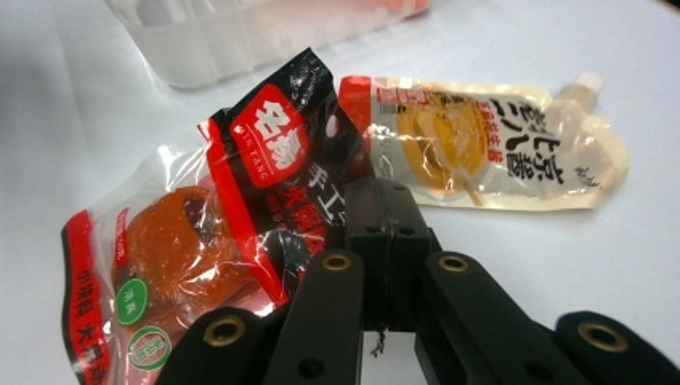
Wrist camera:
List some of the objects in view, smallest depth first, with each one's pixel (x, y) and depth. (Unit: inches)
- sauce pouch: [453, 143]; 7.4 in
- clear plastic container: [188, 44]; 7.6 in

